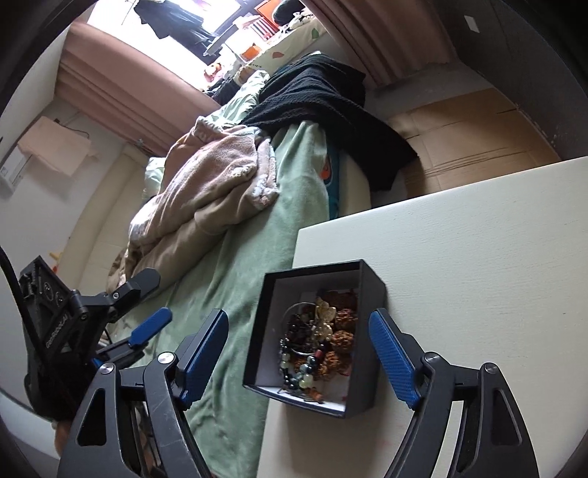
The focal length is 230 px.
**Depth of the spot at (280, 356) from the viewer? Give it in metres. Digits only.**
0.203

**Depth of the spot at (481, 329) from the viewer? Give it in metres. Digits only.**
0.124

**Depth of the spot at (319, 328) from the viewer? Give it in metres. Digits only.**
0.185

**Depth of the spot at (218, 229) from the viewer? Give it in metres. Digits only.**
0.414

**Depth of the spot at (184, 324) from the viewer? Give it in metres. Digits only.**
0.412

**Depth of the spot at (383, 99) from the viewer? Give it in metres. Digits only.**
1.045

